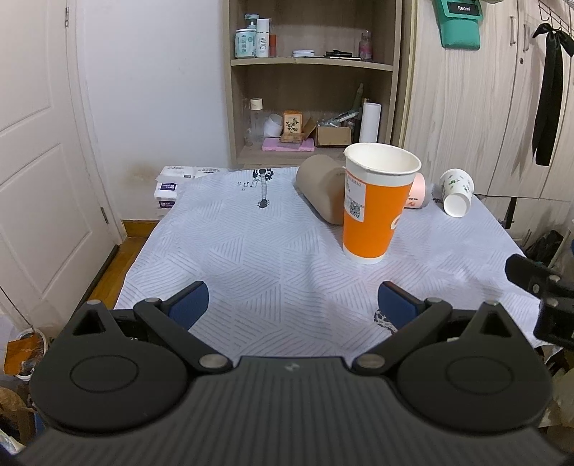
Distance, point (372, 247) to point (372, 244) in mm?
4mm
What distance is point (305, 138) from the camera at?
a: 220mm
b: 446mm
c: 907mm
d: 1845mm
c: 907mm
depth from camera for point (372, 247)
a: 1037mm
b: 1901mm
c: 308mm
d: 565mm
c: 308mm
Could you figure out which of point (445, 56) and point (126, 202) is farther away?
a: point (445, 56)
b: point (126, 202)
b: point (126, 202)
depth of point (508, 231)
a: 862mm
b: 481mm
a: 862mm
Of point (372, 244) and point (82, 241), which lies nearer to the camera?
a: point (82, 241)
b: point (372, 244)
b: point (372, 244)
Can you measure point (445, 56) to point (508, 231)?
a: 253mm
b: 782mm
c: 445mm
b: 782mm
